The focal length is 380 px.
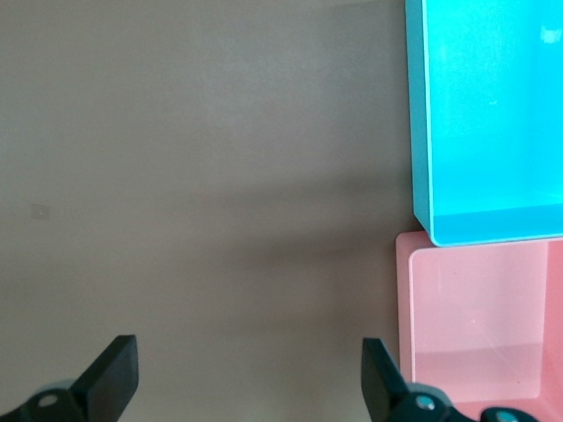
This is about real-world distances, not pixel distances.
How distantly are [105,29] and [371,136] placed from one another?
38.7 cm

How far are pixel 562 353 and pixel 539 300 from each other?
0.256 ft

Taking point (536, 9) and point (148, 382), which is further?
point (148, 382)

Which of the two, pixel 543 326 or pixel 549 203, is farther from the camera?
pixel 543 326

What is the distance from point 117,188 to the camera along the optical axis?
555mm

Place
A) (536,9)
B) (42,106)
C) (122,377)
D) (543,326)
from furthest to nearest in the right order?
1. (543,326)
2. (42,106)
3. (536,9)
4. (122,377)

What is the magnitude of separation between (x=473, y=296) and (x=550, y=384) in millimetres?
185

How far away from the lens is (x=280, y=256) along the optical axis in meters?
0.570

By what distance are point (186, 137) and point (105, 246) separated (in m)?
0.211

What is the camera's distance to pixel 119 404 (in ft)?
0.440

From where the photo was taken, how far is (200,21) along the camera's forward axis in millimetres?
497

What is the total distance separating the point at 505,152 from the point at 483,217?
0.095 meters

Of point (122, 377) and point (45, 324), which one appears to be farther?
point (45, 324)

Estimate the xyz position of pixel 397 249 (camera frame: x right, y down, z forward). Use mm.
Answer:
(166, 56, 547)

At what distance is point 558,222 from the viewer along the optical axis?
1.582ft

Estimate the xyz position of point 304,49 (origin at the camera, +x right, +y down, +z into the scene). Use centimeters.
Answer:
(3.0, -21.4, 50.3)

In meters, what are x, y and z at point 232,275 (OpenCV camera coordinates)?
(-0.075, 0.098, 0.581)

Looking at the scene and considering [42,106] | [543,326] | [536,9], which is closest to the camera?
[536,9]

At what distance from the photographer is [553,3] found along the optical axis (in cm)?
48.2

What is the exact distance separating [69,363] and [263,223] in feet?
1.344

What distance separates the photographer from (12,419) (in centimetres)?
10.4

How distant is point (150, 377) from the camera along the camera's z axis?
0.629 meters

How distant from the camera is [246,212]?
55.6cm
